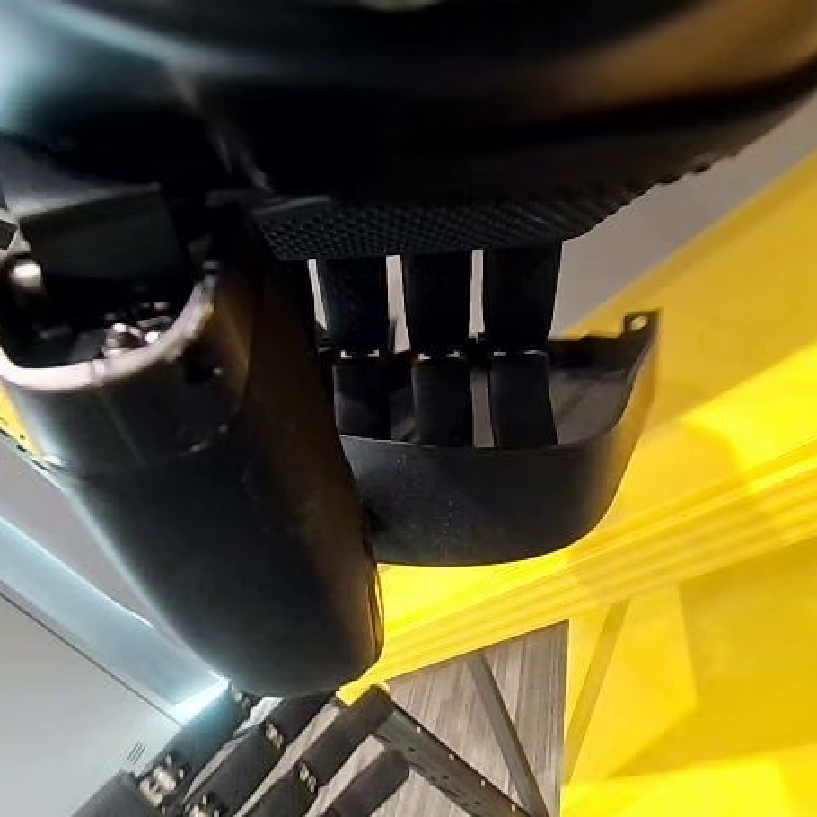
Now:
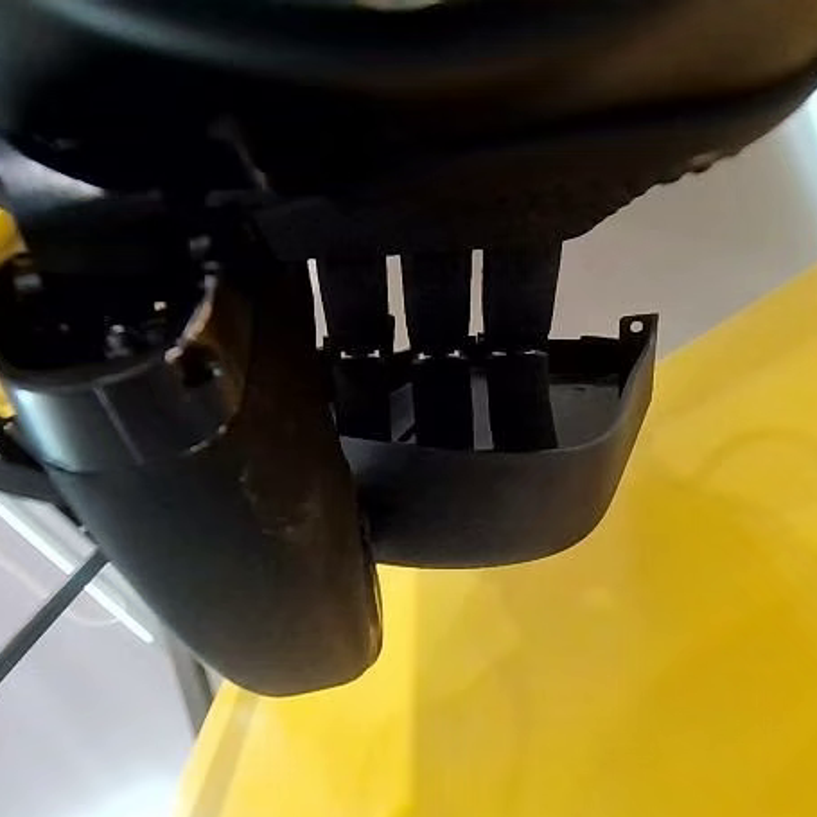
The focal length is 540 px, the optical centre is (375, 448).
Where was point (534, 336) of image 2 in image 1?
on the gripper
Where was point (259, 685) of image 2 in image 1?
on the gripper
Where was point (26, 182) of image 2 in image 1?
on the gripper
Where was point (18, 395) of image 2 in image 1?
on the gripper
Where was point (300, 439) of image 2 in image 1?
on the gripper
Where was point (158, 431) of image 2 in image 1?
on the gripper
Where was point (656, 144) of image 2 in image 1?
on the gripper
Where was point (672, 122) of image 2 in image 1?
on the gripper
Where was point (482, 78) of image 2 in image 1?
on the gripper
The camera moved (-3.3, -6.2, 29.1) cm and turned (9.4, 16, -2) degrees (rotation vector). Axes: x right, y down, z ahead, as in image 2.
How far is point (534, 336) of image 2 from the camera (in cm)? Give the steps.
In image 1: it moves with the camera, so can't triangulate
Depth ~ 13.1 cm
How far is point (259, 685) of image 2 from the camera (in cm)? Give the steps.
In image 1: it moves with the camera, so can't triangulate
Depth ~ 8.9 cm
